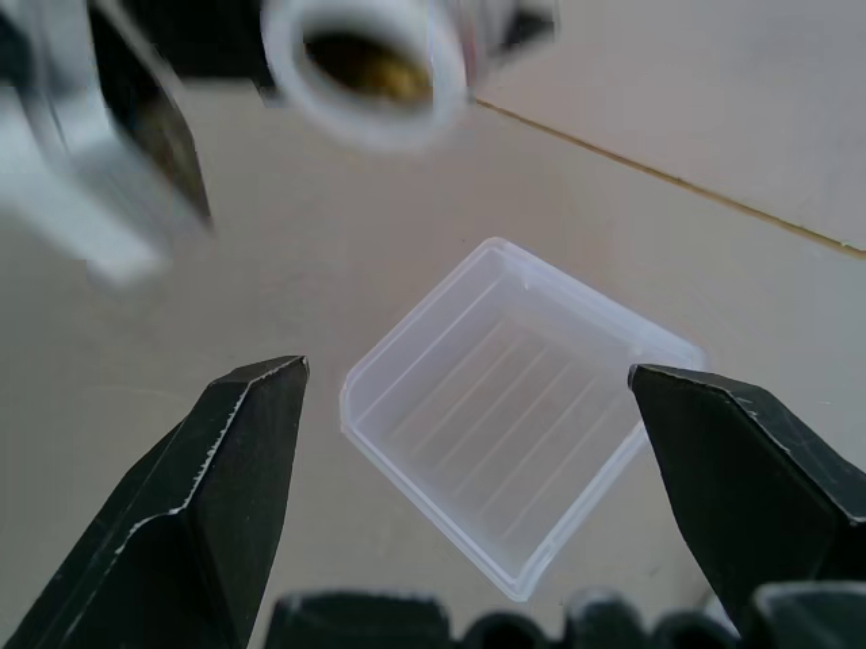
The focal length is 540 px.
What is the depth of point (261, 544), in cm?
7.7
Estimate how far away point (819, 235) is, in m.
0.25
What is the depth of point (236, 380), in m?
0.08
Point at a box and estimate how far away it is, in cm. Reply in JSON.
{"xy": [521, 434], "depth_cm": 23.0}
